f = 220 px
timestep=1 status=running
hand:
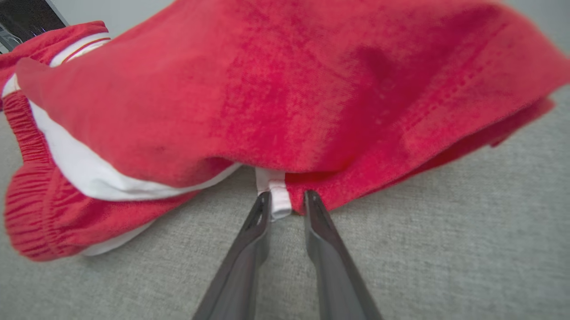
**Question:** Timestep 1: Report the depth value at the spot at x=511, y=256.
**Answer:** 7.9 cm

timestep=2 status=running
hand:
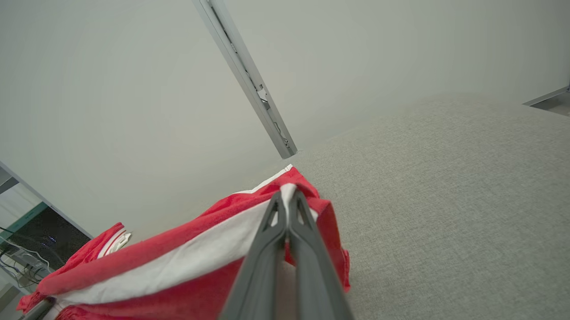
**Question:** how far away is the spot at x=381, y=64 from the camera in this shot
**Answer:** 64.6 cm

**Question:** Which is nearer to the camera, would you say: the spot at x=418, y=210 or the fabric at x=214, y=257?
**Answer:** the fabric at x=214, y=257

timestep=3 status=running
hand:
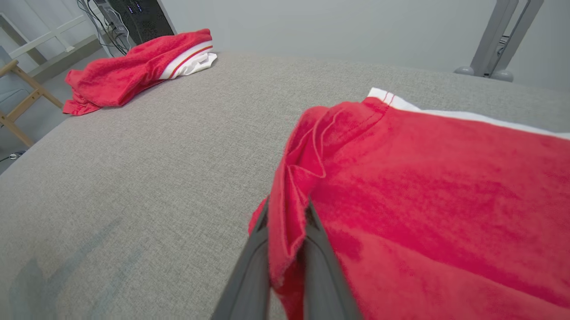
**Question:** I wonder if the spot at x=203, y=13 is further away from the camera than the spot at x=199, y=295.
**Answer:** yep

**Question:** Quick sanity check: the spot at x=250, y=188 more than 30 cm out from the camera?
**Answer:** nope

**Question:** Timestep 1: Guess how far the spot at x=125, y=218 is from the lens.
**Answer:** 9.3 cm

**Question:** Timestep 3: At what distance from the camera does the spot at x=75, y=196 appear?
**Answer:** 21.2 cm

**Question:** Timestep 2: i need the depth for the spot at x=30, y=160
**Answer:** 78.9 cm

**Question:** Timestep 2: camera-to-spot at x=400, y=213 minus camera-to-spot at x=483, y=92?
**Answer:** -43.4 cm

